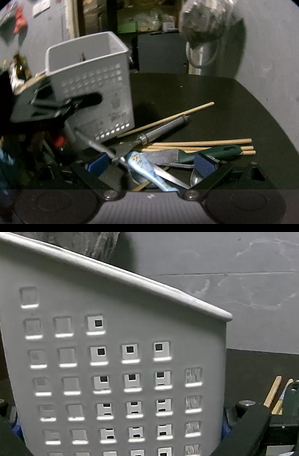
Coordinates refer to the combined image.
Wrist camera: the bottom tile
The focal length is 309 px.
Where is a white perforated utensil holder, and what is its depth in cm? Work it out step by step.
Position in the image: (120, 359)
Endpoints: (5, 351), (225, 348)
Size in the image = sqrt((225 - 5)^2 + (351 - 348)^2) = 220 px
Actual size ≈ 7.4 cm
Distance from the camera = focal length * actual size / size in the image = 309 * 7.4 / 220 = 10.4 cm
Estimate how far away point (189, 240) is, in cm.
57.9
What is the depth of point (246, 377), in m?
0.407
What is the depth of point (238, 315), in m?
0.544
